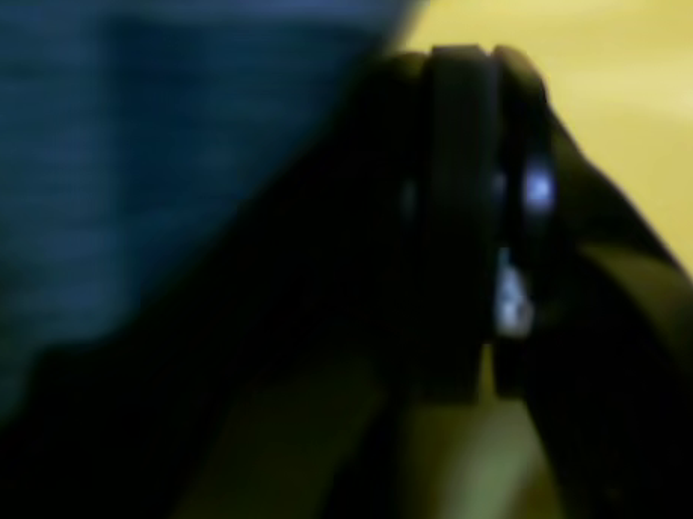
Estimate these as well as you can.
What's the 3D distance point (506,0) to point (453,109)?
(1) 0.6 inches
(2) 1.3 inches
(2)
How much distance separates the camera from point (453,109)?
(1) 1.4 inches
(2) 2.3 inches
(3) 3.7 inches
(3)
Order point (506,0) and point (607,237) by distance to the camera: which is closest?
(1) point (607,237)
(2) point (506,0)
(1)
Tell me the distance from the viewpoint to point (625,56).
(1) 4.8 inches
(2) 2.7 inches
(3) 1.6 inches
(1)
Could you work out the distance between point (665,183) and point (625,56)?
0.8 inches.
What's the depth to point (665,183)?
(1) 9.0 inches
(2) 31.1 inches
(3) 16.7 inches
(4) 4.8 inches
(4)
Now find how far point (577,73) is from point (607,237).
(1) 0.9 inches
(2) 7.7 inches
(3) 3.7 inches
(4) 1.8 inches
(4)
